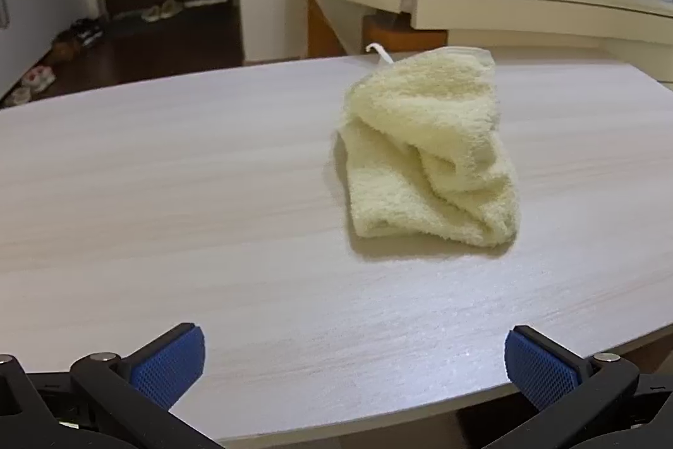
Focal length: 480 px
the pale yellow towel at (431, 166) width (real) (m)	0.09
